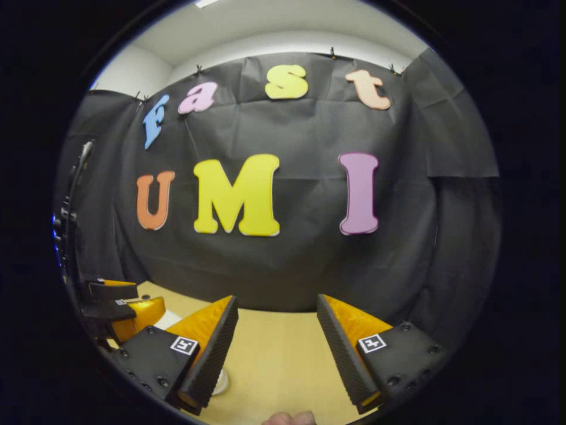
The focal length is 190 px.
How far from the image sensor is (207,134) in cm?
77.4

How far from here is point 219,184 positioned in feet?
2.486

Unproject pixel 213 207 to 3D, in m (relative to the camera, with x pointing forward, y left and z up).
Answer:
(0.768, 0.289, 0.029)

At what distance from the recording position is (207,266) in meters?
0.770

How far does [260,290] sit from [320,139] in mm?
733

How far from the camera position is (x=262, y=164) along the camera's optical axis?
72.7 centimetres

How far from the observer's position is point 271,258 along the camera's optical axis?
0.717 metres

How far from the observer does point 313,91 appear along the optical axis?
70.7 centimetres

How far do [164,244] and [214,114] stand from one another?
0.758 meters

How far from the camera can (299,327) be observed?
2.009 feet

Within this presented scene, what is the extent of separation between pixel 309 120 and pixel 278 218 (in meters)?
0.472

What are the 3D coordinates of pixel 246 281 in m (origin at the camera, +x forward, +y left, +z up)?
(0.743, 0.151, -0.322)

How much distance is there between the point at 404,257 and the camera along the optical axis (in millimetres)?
674

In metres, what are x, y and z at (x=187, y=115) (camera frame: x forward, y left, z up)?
(0.802, 0.480, 0.586)

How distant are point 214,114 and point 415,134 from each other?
0.952 metres

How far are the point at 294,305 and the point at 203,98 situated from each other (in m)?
1.229

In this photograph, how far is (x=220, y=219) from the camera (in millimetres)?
755

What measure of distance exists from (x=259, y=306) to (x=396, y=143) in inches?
39.26
